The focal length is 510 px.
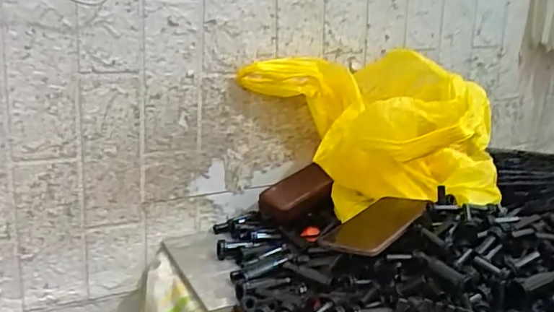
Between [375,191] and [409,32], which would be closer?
[375,191]

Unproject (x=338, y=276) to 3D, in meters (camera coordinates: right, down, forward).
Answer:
(0.069, 0.136, 0.575)

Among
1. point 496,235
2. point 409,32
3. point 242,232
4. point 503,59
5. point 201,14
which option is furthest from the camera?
point 503,59

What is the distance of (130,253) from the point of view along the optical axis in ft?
2.316

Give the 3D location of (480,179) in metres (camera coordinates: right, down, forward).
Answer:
(0.268, 0.031, 0.672)

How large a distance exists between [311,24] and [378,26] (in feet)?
0.387

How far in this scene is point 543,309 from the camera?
0.477 m

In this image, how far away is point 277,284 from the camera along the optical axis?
1.915ft

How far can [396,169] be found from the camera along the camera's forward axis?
2.396 feet

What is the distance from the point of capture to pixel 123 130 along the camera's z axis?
0.662m

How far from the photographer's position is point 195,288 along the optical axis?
2.005ft

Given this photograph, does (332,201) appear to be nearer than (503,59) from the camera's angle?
Yes

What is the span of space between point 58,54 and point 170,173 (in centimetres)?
20.8

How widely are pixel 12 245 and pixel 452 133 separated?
536 mm

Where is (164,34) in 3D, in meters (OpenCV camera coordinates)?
(-0.142, -0.154, 0.648)

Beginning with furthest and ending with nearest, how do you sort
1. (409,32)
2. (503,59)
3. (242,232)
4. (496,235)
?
(503,59), (409,32), (242,232), (496,235)

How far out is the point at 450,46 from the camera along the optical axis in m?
0.874

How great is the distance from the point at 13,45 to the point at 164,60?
17.3 centimetres

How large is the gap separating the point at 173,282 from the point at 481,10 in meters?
0.671

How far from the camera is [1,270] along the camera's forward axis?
63.7 cm

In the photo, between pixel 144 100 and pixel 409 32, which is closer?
pixel 144 100

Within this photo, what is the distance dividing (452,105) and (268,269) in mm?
281

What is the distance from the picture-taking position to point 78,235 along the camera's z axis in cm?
66.9
